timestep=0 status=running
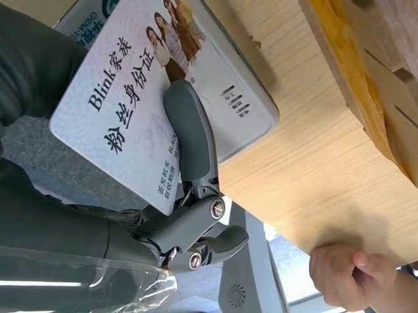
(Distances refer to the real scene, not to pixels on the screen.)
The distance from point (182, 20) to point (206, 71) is 0.027 m.
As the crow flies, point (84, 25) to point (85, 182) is 1.241 m.
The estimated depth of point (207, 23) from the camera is 0.128 m.
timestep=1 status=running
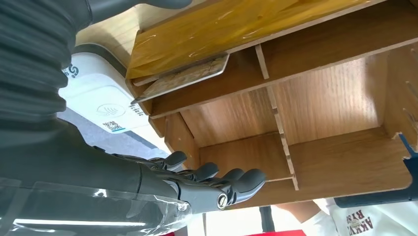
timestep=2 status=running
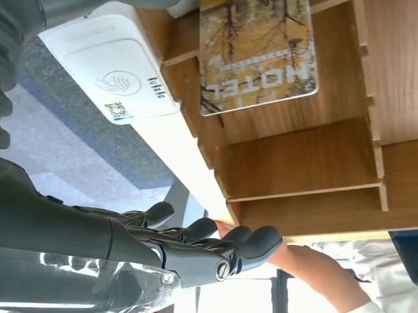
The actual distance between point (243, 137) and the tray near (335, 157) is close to 0.071 m.
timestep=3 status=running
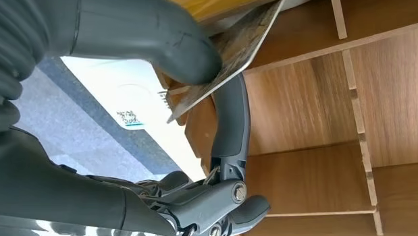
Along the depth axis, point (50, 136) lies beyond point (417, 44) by 1.614 m.
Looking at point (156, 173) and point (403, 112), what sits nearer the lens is point (403, 112).
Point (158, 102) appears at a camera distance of 0.262 m.
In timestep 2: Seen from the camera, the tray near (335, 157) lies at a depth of 0.196 m.
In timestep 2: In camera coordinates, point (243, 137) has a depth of 0.233 m.
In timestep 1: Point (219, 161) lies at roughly 0.235 m from the camera.
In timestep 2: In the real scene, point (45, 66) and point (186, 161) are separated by 1.107 m, point to point.
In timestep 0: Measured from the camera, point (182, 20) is 0.124 m away.
